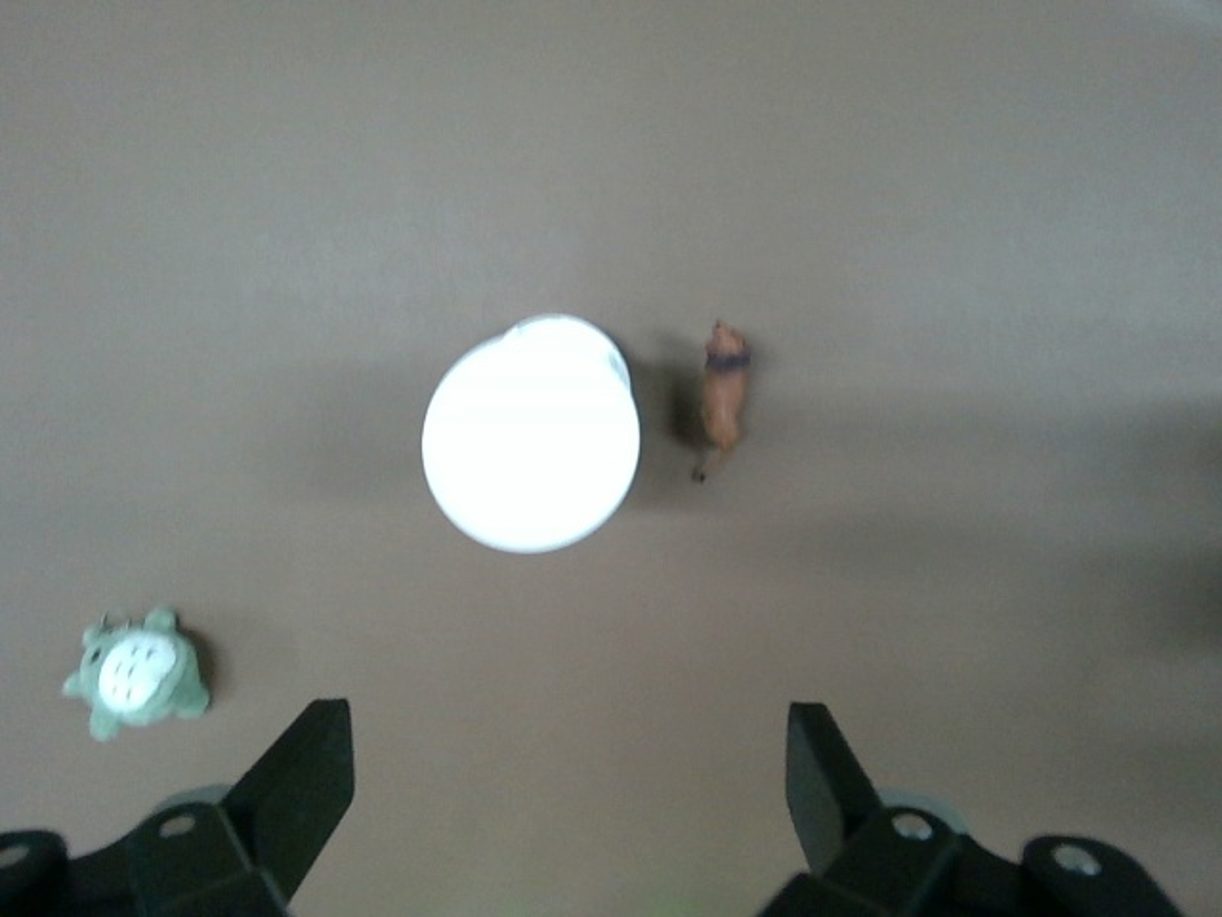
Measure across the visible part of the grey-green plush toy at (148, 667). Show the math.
Actual size ~ 12.5 cm
Endpoints: (63, 689), (196, 655)
Size in the image = sqrt((196 - 63)**2 + (689 - 655)**2) = 137 px
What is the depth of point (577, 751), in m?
0.67
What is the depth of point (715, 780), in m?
0.67
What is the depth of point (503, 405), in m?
0.39
